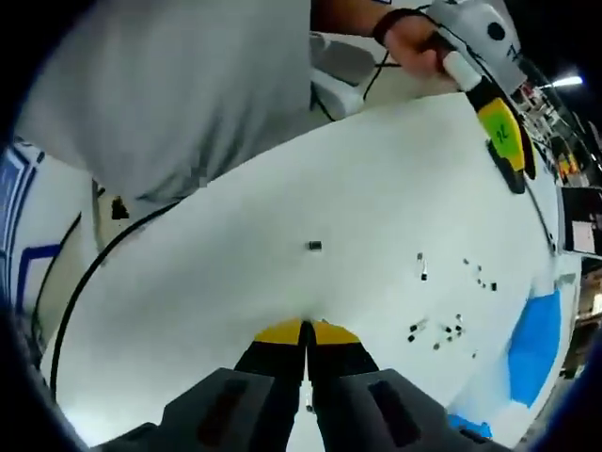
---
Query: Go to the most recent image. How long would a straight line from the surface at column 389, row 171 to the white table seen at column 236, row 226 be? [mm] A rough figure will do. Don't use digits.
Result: one hundred thirty-four millimetres
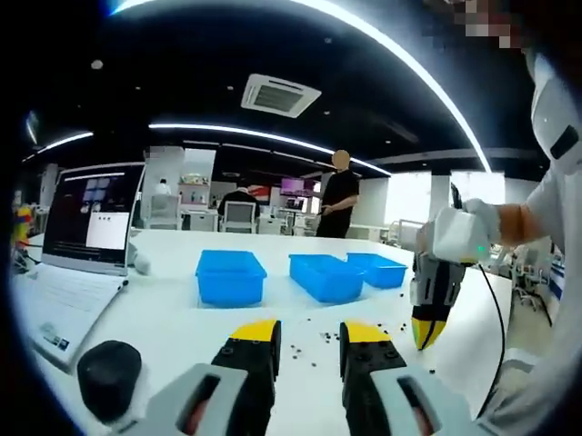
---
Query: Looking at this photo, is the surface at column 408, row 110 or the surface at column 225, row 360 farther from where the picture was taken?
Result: the surface at column 408, row 110
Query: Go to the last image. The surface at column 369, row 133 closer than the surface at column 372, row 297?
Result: no
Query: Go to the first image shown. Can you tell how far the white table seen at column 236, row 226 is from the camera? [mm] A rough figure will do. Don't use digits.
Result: one hundred thirty-seven millimetres
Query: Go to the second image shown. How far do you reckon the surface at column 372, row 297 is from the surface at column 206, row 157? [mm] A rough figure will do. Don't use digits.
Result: four thousand two hundred five millimetres
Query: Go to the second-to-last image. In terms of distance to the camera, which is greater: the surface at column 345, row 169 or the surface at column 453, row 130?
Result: the surface at column 453, row 130
